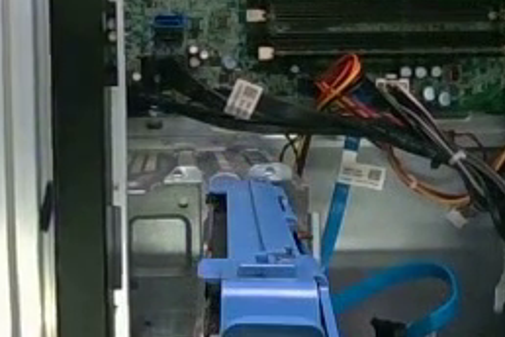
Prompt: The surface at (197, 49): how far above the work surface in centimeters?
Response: ~2.3 centimetres

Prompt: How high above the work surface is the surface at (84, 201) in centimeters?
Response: ~17.2 centimetres

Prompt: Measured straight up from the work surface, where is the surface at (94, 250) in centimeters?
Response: ~17.2 centimetres

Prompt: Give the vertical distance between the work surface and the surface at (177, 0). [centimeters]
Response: ~1.6 centimetres

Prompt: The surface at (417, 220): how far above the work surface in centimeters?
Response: ~0.0 centimetres

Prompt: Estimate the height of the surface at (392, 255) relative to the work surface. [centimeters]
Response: ~0.0 centimetres

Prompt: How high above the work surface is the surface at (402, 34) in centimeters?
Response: ~2.1 centimetres

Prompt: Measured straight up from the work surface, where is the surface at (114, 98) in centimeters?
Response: ~16.5 centimetres

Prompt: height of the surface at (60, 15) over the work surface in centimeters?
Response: ~17.2 centimetres

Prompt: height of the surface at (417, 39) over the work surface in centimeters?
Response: ~2.2 centimetres

